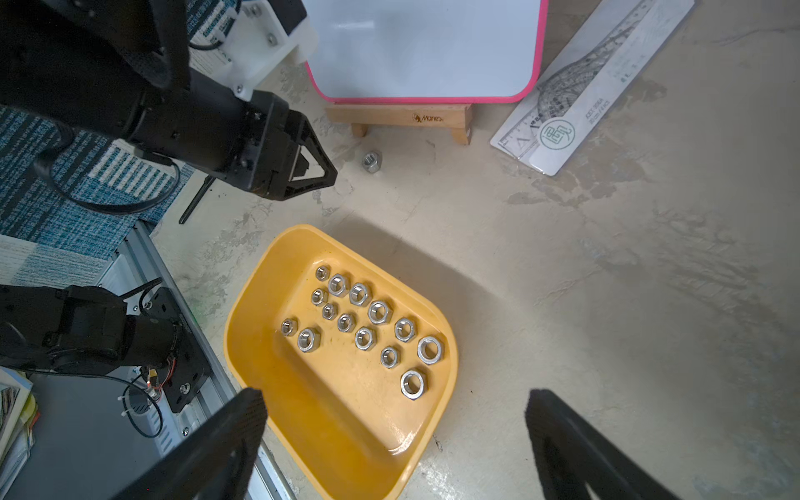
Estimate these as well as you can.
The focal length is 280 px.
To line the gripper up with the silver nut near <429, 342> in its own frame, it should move 3.3 centimeters to the right and 12.0 centimeters down.
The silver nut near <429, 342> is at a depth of 28.6 centimeters.
